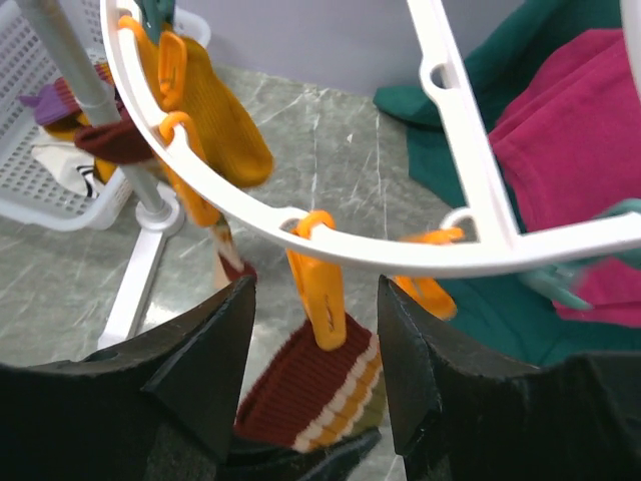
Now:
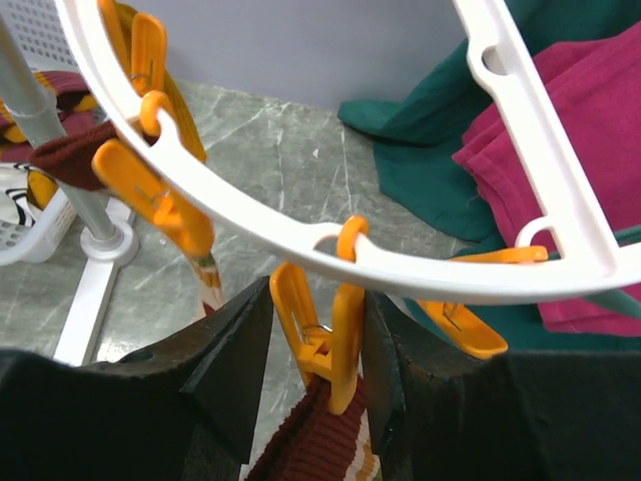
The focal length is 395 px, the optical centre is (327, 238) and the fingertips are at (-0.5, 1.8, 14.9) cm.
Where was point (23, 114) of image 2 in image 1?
[88, 105]
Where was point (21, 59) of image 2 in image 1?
[86, 60]
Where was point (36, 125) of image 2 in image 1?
[98, 114]
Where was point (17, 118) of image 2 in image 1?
[83, 107]
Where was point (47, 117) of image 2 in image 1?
[107, 107]
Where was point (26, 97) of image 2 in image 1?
[90, 91]
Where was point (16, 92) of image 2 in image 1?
[82, 86]
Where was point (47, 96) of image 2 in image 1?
[108, 90]
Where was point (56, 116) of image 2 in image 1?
[115, 106]
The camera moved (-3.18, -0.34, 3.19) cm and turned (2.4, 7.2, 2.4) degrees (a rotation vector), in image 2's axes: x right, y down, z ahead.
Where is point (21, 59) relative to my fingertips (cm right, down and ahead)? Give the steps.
Match in image 1: (86, 60)
Lens distortion: small
With the camera's turn undone = (86, 60) rotated by (-2.4, -7.2, -2.4) degrees = (9, 76)
Shift in y = 76 - 59 = 17 px
Pixels from centre = 76 - 238 = -162 px
Depth = (focal length × move down - pixels from centre × move ahead) / shift = (395 × (-0.34) - (-162) × 3.19) / 17 = (-134.3 - (-516.78)) / 17 = 382.48 / 17 = 22.5 cm
Right of the camera ≈ -17.7 cm
Down from the camera ≈ -10.3 cm
Offset = (right, down, depth) - fingertips = (-17.7, -10.3, 22.5) - (-0.5, 1.8, 14.9) = (-17.2, -12.1, 7.6) cm
If I closed now, would that point be between the fingertips? no
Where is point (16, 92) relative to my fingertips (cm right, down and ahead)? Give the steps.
Match in image 1: (82, 86)
Lens distortion: small
With the camera's turn undone = (82, 86) rotated by (-2.4, -7.2, -2.4) degrees = (5, 104)
Shift in y = 104 - 92 = 12 px
Pixels from centre = 104 - 238 = -134 px
Depth = (focal length × move down - pixels from centre × move ahead) / shift = (395 × (-0.34) - (-134) × 3.19) / 12 = (-134.3 - (-427.46)) / 12 = 293.16 / 12 = 24.4 cm
Right of the camera ≈ -19.5 cm
Down from the camera ≈ -9.1 cm
Offset = (right, down, depth) - fingertips = (-19.5, -9.1, 24.4) - (-0.5, 1.8, 14.9) = (-19.0, -10.9, 9.5) cm
If I closed now, would that point be between the fingertips? no
